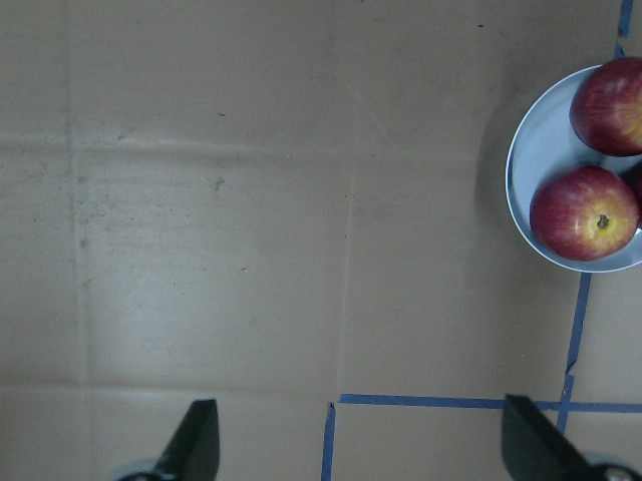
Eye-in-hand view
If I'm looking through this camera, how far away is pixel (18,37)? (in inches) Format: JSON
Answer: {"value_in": 15.5}
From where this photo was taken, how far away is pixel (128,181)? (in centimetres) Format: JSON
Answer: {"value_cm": 41.9}
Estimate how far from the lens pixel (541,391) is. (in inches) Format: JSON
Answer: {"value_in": 18.4}
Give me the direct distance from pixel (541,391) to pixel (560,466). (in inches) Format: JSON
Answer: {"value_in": 15.9}
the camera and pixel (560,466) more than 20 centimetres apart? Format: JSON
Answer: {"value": false}
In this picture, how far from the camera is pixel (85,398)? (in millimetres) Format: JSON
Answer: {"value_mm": 456}
